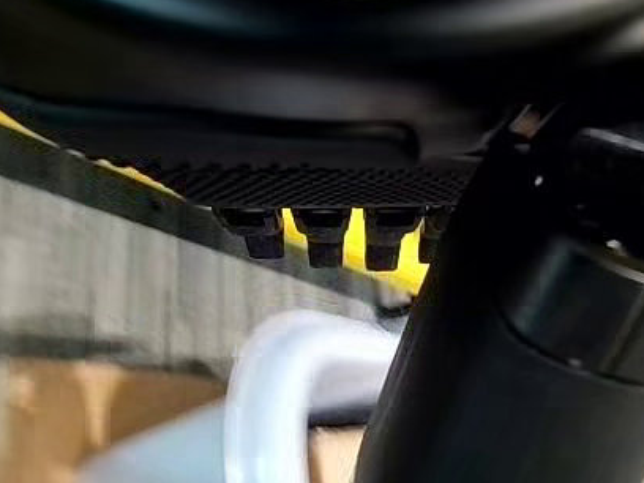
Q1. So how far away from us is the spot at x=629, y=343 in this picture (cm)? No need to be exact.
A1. Roughly 6 centimetres.

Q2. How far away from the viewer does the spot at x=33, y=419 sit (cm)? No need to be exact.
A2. Roughly 45 centimetres.

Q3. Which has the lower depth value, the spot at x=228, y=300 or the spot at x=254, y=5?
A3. The spot at x=254, y=5.

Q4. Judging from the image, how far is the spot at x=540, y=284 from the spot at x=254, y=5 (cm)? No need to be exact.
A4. Roughly 5 centimetres.

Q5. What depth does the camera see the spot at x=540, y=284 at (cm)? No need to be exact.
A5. Roughly 6 centimetres.

